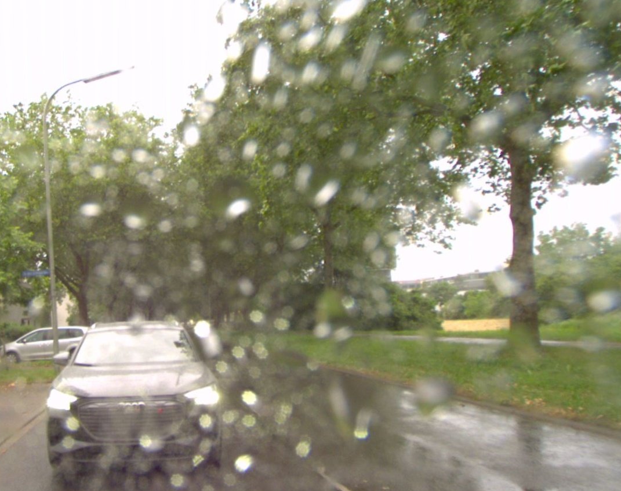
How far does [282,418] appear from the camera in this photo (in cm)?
893

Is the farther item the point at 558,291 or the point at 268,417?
the point at 558,291

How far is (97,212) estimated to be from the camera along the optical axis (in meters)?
29.2

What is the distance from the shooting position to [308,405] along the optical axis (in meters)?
10.3

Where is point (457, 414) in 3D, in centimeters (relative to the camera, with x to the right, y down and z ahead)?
(235, 291, 978)

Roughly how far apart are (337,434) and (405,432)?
3.33 ft

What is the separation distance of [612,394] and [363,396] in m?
4.08

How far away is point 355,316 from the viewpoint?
53391mm

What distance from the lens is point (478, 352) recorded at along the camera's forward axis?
1799 centimetres

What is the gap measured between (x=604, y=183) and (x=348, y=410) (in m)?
11.6

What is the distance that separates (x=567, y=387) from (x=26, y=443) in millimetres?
9365

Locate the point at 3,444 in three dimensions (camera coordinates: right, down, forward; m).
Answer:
(-4.34, 2.79, 6.41)

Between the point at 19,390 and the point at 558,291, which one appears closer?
the point at 19,390

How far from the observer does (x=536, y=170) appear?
14.9 metres

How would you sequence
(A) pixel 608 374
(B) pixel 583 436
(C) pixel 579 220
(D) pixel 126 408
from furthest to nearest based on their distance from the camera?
(C) pixel 579 220 > (A) pixel 608 374 > (B) pixel 583 436 > (D) pixel 126 408

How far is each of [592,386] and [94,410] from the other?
8.85m

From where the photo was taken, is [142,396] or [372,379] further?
[372,379]

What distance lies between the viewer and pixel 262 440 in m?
7.35

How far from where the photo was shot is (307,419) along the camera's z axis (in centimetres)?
890

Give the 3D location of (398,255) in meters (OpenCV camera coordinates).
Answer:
(6.00, 1.02, 44.47)

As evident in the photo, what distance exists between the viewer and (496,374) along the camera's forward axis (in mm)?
12526

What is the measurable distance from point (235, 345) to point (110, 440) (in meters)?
31.6

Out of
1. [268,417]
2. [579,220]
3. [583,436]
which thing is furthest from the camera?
[579,220]
